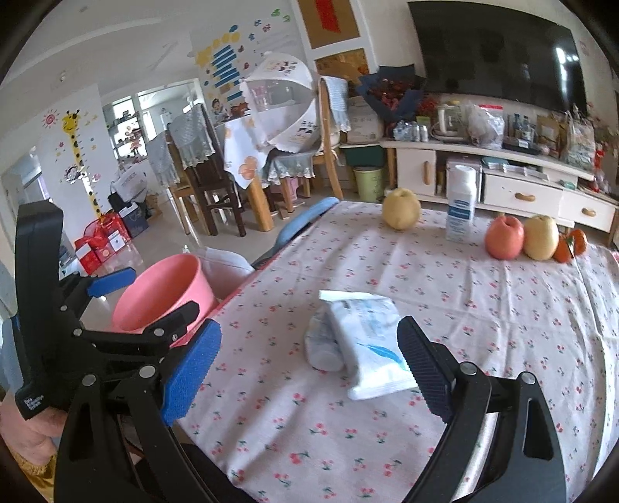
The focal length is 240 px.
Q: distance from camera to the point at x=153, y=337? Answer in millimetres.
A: 114 mm
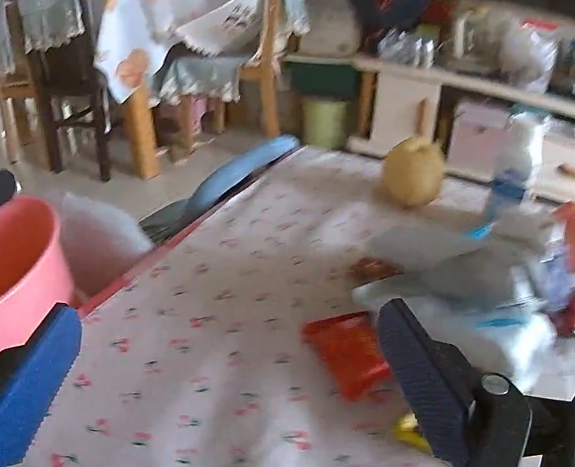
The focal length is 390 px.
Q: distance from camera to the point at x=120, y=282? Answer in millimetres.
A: 333 mm
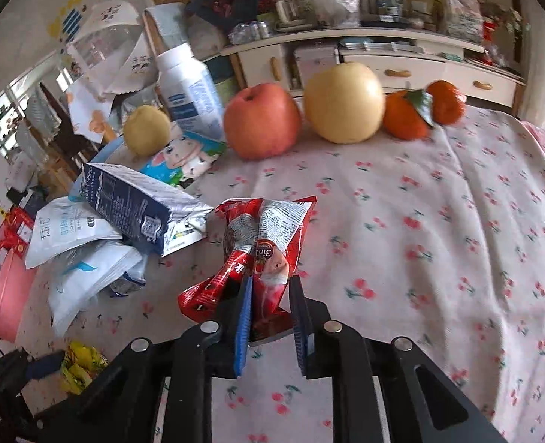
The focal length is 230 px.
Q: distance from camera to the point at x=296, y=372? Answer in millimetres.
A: 107 mm
